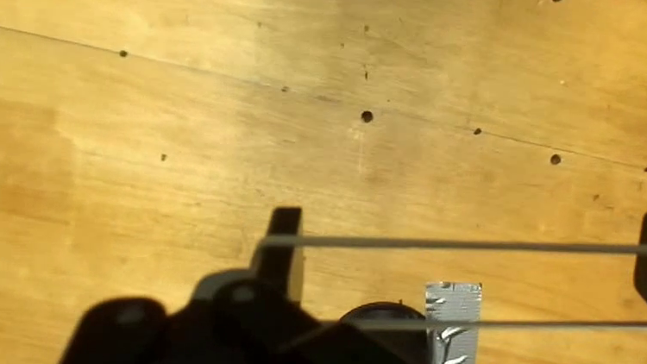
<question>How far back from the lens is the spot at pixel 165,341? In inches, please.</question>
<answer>4.3 inches.</answer>
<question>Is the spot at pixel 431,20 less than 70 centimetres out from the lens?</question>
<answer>Yes.</answer>
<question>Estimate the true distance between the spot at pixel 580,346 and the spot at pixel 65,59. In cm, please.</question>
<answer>49.9 centimetres.</answer>
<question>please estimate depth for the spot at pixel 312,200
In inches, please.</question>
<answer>21.1 inches.</answer>
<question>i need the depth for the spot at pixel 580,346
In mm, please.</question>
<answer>562 millimetres.</answer>
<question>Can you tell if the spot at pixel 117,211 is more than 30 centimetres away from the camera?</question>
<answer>Yes.</answer>
